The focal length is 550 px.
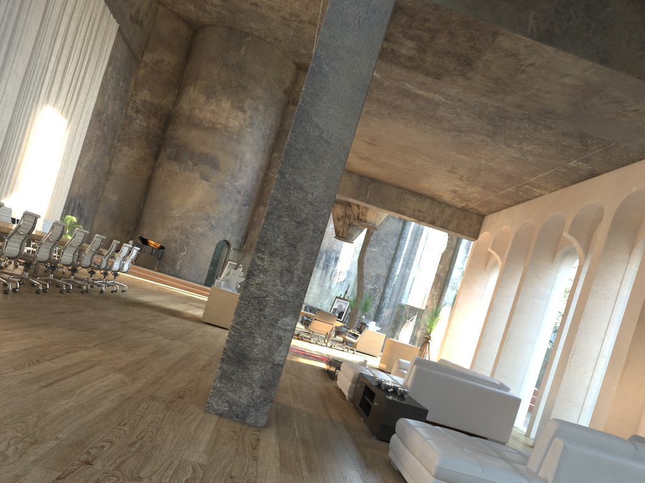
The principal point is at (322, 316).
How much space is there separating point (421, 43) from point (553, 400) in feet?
15.7

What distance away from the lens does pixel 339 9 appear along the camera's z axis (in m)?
3.88

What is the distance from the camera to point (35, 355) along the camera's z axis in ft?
13.2

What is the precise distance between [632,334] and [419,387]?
238 centimetres

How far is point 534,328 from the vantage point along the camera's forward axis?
9161mm

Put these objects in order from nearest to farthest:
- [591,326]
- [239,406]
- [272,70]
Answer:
[239,406], [591,326], [272,70]

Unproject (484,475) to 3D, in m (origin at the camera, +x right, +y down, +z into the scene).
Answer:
(0.91, 0.89, 3.11)

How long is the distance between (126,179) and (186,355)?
21109 mm

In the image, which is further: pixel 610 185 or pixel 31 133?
pixel 31 133

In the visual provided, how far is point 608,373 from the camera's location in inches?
246

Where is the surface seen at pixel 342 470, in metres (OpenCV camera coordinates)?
(0.13, 0.98, 3.51)

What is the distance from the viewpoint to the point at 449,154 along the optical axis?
8.74m

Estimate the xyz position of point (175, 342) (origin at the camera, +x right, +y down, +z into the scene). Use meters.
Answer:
(-1.82, 0.33, 6.87)

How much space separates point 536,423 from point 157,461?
22.6 ft

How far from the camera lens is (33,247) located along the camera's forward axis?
1017cm

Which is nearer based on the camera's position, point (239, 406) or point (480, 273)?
point (239, 406)

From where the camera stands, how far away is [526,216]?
975cm

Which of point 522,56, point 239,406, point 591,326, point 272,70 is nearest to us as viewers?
point 239,406

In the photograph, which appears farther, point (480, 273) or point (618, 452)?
point (480, 273)

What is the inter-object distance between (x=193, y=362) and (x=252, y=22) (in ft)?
71.4

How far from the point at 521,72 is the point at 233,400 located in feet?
11.4

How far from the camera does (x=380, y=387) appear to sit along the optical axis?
5404 mm

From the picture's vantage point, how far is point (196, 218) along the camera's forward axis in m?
24.5
